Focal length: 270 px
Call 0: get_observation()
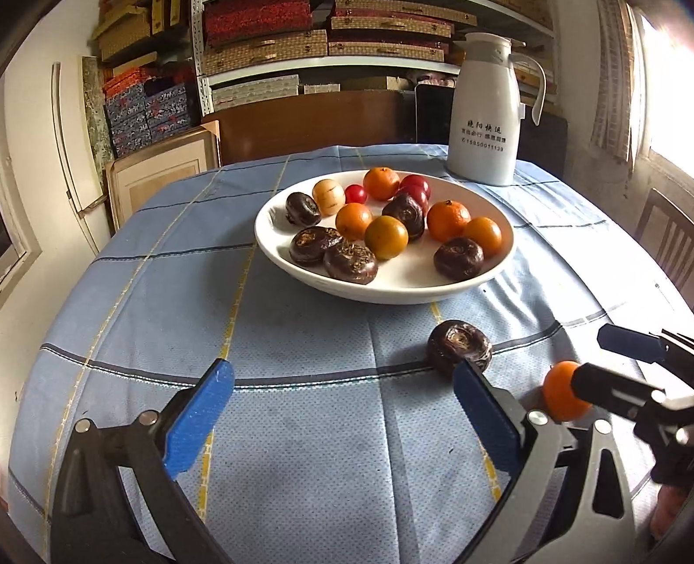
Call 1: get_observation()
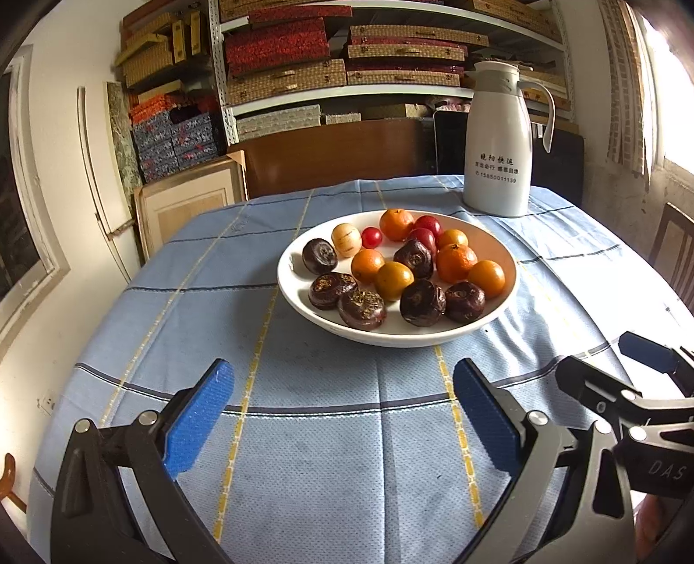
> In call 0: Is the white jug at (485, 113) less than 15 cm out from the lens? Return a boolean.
false
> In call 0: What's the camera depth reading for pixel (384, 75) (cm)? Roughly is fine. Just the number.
98
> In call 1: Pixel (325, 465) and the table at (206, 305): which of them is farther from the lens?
table at (206, 305)
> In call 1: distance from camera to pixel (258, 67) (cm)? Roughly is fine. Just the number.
81
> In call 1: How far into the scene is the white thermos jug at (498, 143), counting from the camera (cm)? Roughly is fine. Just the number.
37
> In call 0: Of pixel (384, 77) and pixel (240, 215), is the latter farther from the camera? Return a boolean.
false
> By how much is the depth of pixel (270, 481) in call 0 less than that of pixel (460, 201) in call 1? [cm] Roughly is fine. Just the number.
39
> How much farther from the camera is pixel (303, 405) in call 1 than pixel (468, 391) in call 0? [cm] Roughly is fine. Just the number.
9
